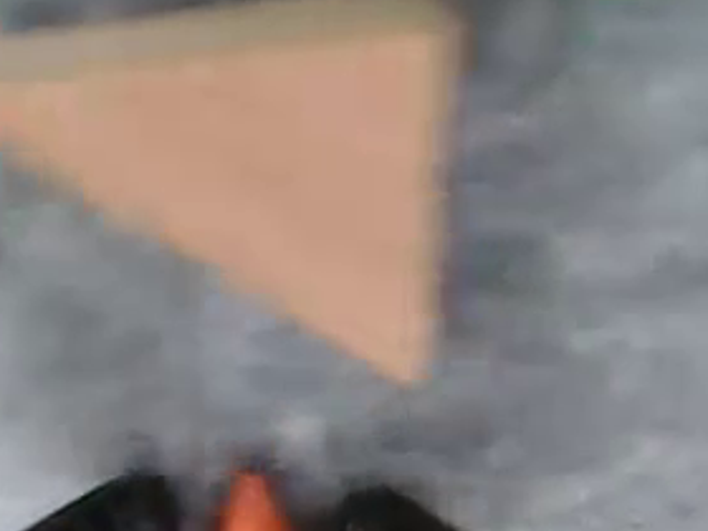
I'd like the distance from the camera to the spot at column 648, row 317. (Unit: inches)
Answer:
4 inches
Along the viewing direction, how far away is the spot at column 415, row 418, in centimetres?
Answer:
11 centimetres
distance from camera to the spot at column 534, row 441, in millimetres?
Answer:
115 millimetres
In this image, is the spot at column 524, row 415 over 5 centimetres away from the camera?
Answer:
yes
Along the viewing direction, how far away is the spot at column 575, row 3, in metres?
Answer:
0.09 metres
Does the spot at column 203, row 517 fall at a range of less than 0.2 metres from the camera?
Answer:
yes
